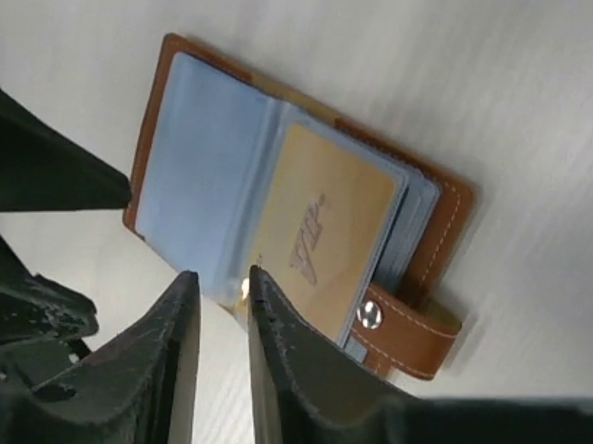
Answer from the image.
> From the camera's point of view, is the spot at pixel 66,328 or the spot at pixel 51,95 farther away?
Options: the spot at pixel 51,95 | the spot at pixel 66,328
the spot at pixel 51,95
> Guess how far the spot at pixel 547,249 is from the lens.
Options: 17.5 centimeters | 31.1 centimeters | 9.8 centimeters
17.5 centimeters
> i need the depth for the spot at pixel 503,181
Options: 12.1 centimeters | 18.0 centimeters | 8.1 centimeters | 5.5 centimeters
18.0 centimeters
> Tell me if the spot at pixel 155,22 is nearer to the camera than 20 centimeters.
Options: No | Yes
No
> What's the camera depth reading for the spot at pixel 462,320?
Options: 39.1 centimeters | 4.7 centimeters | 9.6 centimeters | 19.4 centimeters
19.4 centimeters
